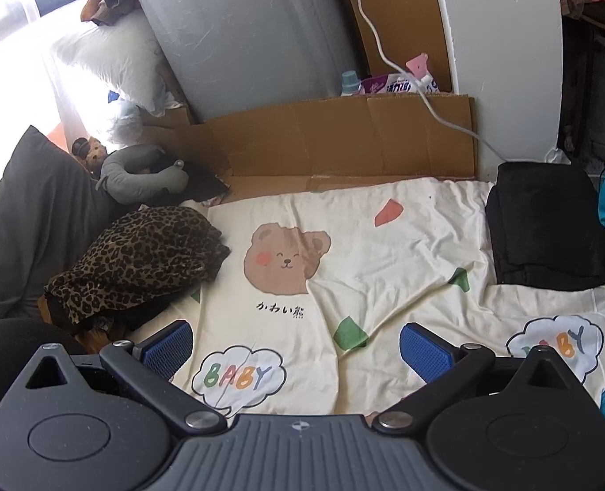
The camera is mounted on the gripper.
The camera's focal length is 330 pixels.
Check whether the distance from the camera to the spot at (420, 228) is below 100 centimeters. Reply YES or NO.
YES

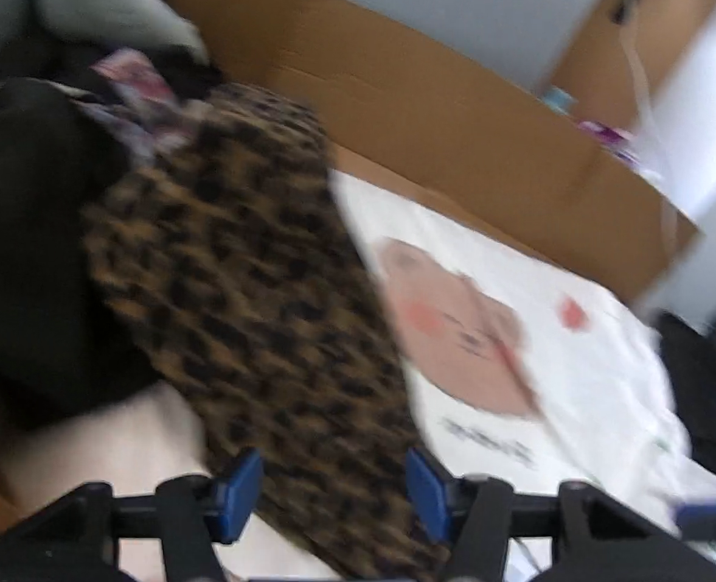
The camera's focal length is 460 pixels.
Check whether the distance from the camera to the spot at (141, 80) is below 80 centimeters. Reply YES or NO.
YES

